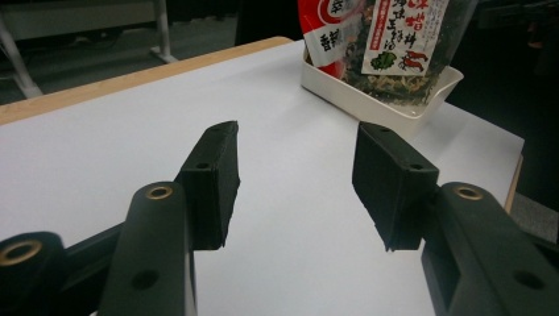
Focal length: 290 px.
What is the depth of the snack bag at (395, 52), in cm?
42.7
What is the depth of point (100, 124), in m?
0.363
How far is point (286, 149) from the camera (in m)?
0.387
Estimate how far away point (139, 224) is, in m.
0.063
